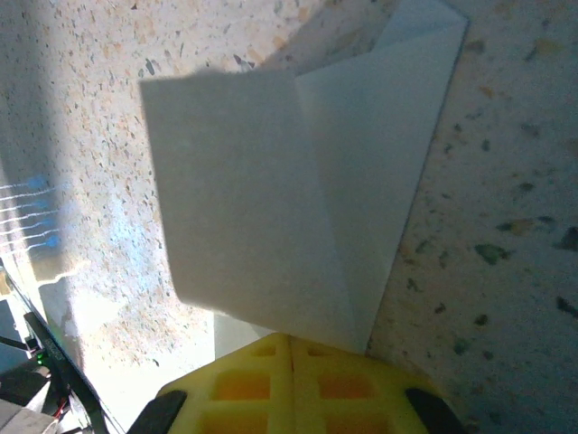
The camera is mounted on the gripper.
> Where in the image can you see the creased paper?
x=272, y=200
